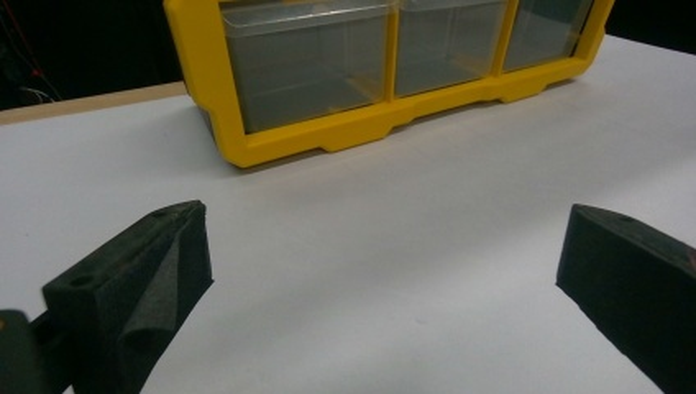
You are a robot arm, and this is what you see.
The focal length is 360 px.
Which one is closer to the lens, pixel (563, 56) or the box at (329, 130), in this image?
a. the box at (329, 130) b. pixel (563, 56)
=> a.
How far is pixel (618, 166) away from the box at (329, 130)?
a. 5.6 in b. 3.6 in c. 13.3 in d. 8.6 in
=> d.
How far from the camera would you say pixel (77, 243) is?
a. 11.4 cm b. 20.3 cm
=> b.
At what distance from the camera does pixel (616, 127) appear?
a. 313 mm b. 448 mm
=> a.
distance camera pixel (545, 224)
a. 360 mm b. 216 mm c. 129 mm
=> b.
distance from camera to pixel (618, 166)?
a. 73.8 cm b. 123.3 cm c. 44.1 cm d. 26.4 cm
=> d.
